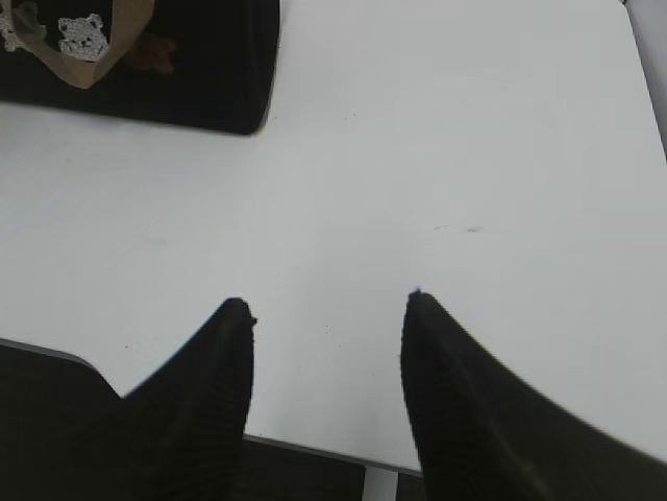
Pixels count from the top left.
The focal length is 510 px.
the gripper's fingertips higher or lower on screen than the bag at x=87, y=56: lower
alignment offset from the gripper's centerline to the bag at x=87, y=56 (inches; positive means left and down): [+6.6, -1.4]
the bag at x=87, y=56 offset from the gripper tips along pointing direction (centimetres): 29.2
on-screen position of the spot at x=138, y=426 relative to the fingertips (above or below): below
